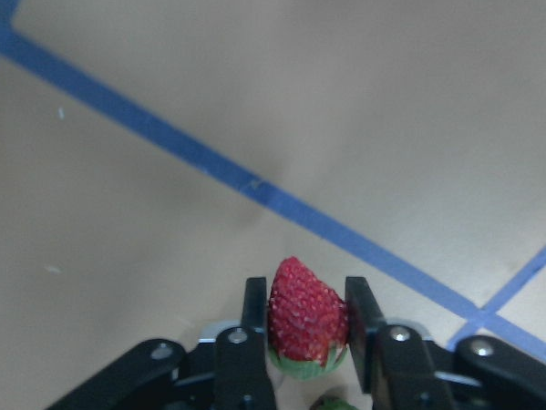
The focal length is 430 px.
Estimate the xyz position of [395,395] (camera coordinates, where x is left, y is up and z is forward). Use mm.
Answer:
(-23, -36, 81)

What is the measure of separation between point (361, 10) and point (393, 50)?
18 mm

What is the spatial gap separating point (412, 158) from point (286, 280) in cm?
7.3

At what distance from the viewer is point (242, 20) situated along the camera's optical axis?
141 mm

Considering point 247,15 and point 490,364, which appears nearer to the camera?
point 490,364

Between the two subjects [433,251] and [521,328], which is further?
[521,328]

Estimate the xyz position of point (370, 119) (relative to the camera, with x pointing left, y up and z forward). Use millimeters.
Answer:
(-37, 32, 162)

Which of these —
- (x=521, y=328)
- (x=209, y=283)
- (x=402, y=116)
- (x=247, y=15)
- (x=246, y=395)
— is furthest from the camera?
(x=521, y=328)

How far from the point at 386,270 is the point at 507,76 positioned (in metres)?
0.093

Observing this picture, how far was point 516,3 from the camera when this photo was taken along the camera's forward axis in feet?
0.485

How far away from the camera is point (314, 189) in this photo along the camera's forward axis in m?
0.173

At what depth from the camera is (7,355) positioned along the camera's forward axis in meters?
0.193

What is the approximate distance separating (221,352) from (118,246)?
0.088 m

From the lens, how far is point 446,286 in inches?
7.99

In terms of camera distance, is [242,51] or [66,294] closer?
[242,51]

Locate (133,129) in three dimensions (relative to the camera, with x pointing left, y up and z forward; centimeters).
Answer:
(5.0, 2.7, 15.4)

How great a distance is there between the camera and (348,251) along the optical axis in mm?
188

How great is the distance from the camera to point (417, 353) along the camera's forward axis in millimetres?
103

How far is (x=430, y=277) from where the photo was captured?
7.86 inches

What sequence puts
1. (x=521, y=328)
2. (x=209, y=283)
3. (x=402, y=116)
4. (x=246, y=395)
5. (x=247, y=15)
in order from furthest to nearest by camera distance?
1. (x=521, y=328)
2. (x=209, y=283)
3. (x=402, y=116)
4. (x=247, y=15)
5. (x=246, y=395)

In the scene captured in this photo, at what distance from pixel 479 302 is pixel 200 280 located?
0.446ft

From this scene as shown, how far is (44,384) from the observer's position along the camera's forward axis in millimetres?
203
